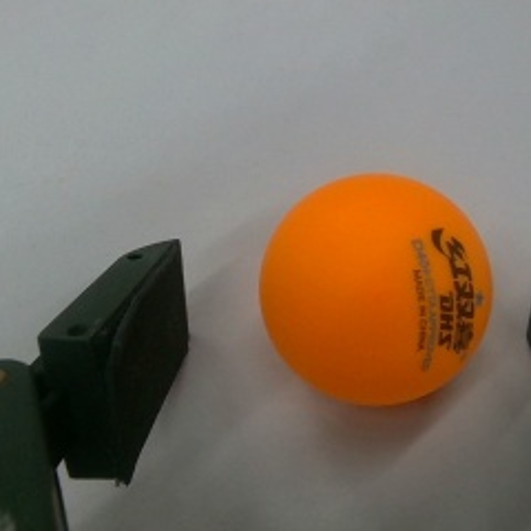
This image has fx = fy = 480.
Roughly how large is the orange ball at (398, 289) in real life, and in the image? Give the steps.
Physical size ≈ 3.7 cm
Edges: (262, 289), (492, 289)
Size in pixels = 492 − 262 = 230 px
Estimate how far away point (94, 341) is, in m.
0.062
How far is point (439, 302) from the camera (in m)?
0.069
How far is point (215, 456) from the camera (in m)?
0.093
